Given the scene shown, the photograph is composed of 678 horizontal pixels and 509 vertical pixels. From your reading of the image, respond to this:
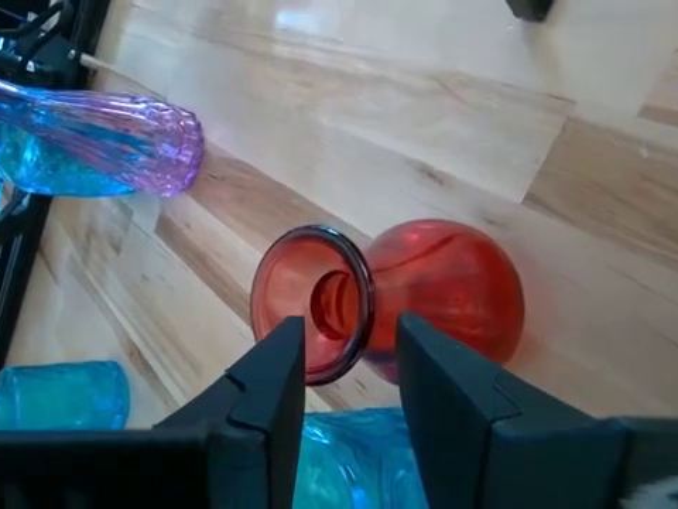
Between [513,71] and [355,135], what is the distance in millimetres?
83

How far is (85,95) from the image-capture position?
28.6 centimetres

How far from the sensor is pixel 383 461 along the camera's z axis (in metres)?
0.156

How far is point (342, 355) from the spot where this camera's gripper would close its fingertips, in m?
0.012

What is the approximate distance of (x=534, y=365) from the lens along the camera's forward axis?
185 mm

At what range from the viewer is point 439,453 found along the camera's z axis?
79 millimetres

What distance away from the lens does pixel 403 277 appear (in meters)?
0.152

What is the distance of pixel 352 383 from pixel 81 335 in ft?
1.058

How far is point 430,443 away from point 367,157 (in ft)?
0.592

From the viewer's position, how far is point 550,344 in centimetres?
18.2

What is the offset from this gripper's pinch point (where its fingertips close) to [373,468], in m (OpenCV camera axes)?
(0.008, 0.051, 0.040)

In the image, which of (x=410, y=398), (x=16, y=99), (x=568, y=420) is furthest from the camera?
(x=16, y=99)

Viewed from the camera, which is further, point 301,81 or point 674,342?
point 301,81

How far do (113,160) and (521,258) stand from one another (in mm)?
265

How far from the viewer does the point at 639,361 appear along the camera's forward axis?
165 mm

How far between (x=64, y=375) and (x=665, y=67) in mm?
402

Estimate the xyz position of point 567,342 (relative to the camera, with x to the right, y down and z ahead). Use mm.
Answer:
(86, 34, 179)

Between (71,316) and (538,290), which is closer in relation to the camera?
(538,290)

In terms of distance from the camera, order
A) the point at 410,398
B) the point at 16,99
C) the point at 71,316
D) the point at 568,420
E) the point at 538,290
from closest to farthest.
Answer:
the point at 568,420, the point at 410,398, the point at 538,290, the point at 16,99, the point at 71,316

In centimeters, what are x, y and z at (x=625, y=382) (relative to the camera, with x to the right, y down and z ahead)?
(10.0, 4.5, 16.7)

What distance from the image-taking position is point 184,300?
0.331 metres

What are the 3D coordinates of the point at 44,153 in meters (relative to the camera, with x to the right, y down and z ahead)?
(-0.205, -0.070, 0.304)

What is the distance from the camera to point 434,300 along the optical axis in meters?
0.150

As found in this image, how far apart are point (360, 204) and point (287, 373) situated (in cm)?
17.7

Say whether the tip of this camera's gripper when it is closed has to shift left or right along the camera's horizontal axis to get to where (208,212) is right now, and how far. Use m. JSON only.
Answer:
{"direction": "left", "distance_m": 0.097}

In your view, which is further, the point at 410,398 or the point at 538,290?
the point at 538,290

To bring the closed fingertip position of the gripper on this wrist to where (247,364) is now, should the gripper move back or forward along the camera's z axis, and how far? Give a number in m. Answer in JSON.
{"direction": "back", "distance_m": 0.033}
